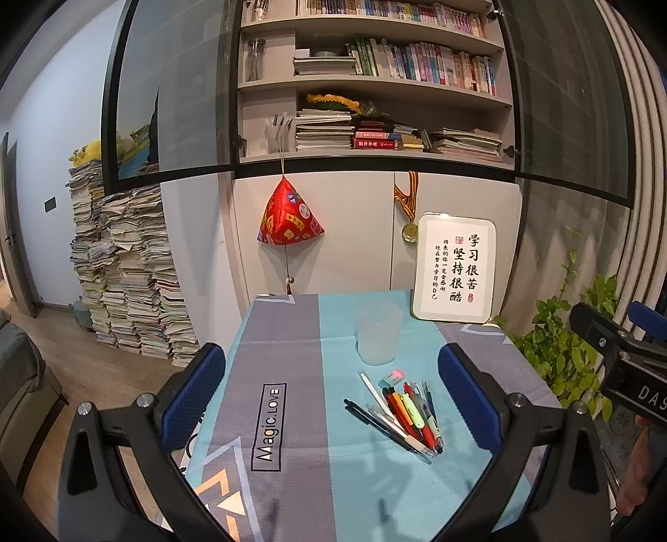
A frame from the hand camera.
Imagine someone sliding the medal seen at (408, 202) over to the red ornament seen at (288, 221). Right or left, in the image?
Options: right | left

left

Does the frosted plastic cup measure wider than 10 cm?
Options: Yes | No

No

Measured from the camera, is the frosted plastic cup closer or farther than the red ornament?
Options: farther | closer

closer

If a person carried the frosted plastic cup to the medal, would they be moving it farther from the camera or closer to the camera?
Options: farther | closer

farther

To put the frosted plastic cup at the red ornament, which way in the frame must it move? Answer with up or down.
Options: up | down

up

